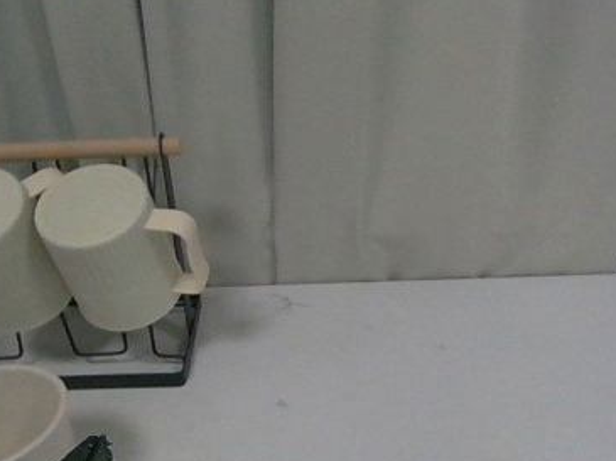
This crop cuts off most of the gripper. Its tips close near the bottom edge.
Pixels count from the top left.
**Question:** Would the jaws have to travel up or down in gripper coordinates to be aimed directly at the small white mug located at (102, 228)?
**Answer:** Down.

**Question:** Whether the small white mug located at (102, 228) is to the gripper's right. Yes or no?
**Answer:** No.

